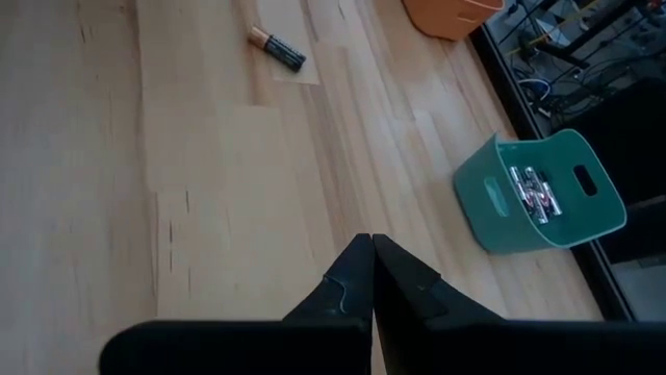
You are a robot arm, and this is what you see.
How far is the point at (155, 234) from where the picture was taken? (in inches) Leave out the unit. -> 7.3
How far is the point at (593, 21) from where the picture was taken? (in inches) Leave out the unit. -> 99.4
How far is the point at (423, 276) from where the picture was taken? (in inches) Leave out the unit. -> 2.9
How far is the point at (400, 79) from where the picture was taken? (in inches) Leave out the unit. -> 13.4
